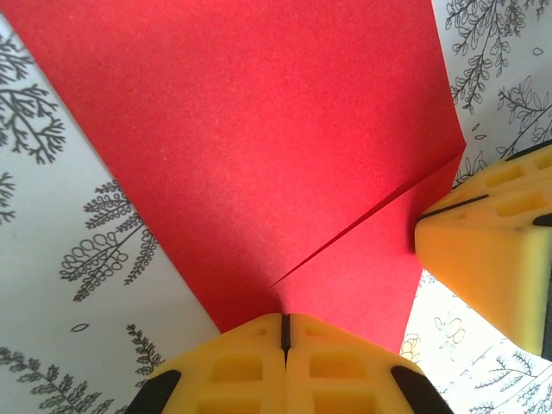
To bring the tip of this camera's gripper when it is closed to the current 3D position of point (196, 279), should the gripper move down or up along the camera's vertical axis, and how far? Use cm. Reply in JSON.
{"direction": "up", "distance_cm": 1.7}

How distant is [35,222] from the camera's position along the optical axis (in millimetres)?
65

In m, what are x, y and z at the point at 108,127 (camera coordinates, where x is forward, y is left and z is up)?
(0.067, 0.034, 0.016)

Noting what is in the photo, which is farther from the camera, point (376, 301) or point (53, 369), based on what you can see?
point (376, 301)

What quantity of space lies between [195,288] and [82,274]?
0.97 inches

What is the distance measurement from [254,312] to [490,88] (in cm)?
10.4

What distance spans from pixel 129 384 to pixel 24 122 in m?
0.062

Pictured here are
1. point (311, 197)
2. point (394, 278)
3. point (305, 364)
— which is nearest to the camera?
point (305, 364)

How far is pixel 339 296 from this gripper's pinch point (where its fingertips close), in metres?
0.020

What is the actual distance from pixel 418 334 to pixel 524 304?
5.3cm

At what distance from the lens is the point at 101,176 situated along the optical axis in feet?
0.224

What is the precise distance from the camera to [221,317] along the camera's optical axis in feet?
0.285

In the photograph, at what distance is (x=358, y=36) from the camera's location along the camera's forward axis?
0.086m

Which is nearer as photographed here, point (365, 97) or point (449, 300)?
point (365, 97)

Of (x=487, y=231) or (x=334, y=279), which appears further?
(x=334, y=279)

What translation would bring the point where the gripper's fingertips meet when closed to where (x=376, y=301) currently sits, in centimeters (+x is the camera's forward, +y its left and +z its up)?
(1.6, -3.0, 0.4)

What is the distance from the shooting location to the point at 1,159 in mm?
61

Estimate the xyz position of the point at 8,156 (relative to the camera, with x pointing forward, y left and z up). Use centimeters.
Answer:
(6.1, 5.0, 0.9)

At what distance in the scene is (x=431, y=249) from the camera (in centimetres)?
10.0

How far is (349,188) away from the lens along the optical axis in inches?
3.74

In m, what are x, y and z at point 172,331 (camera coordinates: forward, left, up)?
(0.082, 0.026, -0.031)

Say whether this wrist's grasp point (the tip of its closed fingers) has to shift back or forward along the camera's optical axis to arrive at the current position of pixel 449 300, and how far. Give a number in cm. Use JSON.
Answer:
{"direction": "forward", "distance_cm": 3.2}

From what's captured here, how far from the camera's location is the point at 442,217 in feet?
0.319

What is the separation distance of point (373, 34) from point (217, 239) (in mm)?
66

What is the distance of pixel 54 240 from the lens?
0.067 meters

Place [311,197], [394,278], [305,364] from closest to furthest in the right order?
[305,364] → [311,197] → [394,278]
